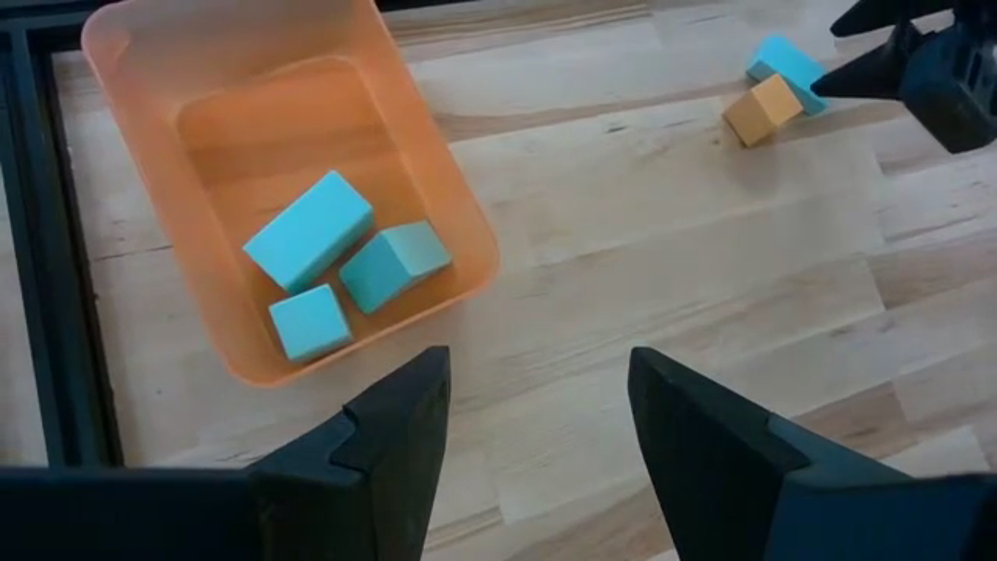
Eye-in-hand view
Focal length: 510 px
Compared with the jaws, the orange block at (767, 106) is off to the right.
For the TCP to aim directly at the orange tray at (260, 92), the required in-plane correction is 15 cm to the left and 6 cm up.
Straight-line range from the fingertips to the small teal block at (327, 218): 19 cm.
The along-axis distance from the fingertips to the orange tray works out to 22 cm.
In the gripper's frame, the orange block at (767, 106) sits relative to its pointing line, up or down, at 5 cm up.
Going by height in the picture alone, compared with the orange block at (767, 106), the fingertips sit lower.
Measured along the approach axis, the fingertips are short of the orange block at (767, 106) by 25 cm.
